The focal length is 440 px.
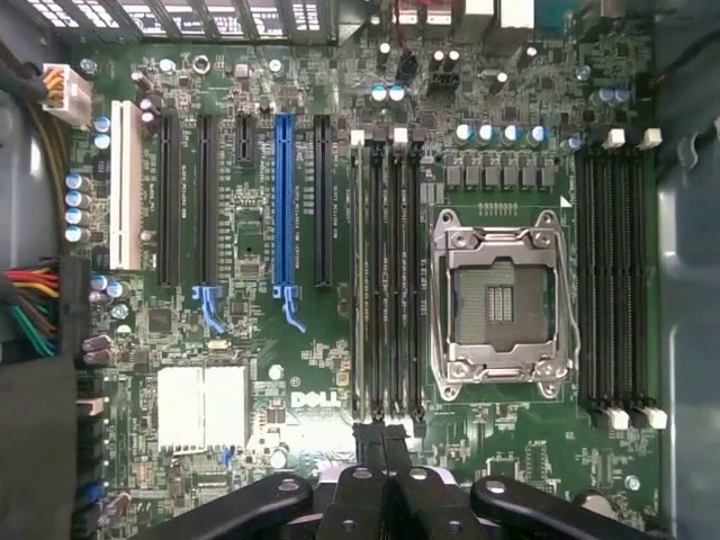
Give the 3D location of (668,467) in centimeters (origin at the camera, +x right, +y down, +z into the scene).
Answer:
(16.9, 10.5, 23.9)

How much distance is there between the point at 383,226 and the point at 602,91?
0.140 metres

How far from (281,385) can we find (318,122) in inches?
5.52

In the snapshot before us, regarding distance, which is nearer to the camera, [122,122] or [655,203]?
[122,122]

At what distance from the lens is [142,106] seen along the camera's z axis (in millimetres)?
225

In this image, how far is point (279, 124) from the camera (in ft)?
0.750

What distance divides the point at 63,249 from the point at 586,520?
9.99 inches

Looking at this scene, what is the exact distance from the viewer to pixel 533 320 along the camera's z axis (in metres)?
0.239

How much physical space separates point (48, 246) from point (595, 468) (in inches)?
12.36

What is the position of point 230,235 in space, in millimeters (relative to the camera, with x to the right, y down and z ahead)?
(-69, -21, 237)

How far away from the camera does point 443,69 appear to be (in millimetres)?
241

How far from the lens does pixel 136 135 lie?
8.99 inches

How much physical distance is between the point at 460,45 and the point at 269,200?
13.6 centimetres

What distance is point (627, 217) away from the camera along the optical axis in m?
0.243

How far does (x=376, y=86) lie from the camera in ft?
0.768

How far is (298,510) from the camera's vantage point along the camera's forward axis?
0.087m

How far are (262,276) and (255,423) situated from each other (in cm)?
7.8

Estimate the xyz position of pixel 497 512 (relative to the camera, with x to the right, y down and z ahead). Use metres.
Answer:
(0.028, 0.047, 0.087)

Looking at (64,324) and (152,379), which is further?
(152,379)

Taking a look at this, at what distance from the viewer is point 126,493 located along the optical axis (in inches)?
9.15

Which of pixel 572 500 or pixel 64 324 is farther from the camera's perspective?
pixel 572 500
